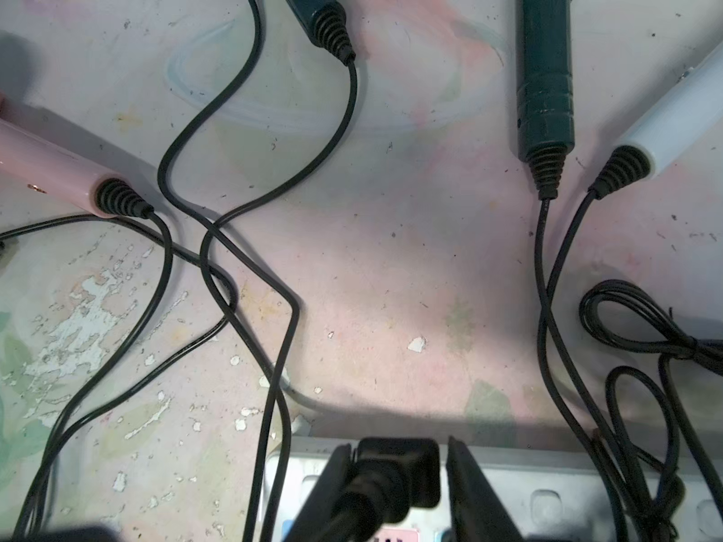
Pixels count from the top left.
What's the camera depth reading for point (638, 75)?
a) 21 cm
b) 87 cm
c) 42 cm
a
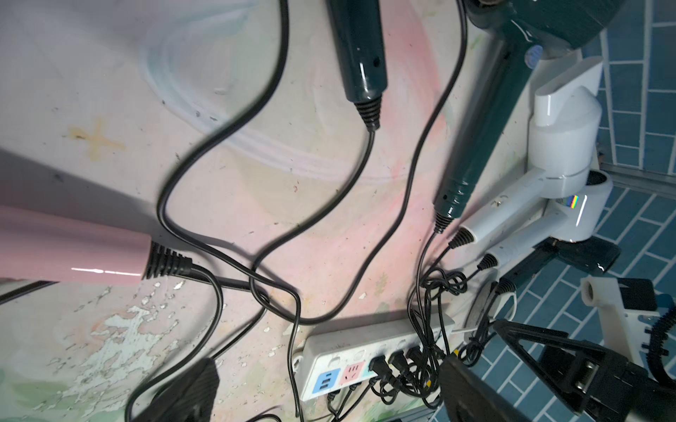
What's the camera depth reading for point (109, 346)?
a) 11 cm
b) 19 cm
b
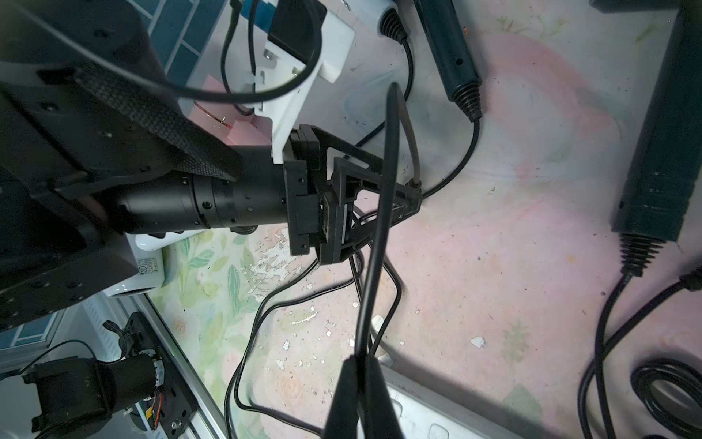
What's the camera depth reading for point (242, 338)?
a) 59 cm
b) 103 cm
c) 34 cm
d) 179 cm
c
